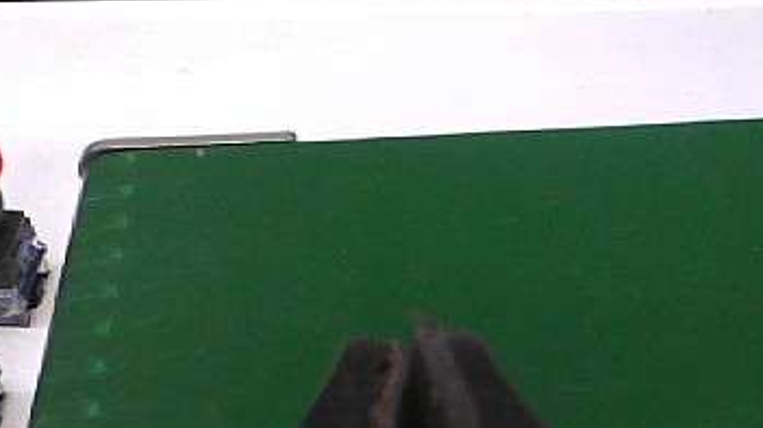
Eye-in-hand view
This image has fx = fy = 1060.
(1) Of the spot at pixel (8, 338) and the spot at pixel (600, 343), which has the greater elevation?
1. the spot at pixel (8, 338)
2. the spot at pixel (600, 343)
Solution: 2. the spot at pixel (600, 343)
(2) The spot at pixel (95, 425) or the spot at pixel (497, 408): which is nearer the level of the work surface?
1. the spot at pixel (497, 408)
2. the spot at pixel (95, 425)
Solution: 2. the spot at pixel (95, 425)
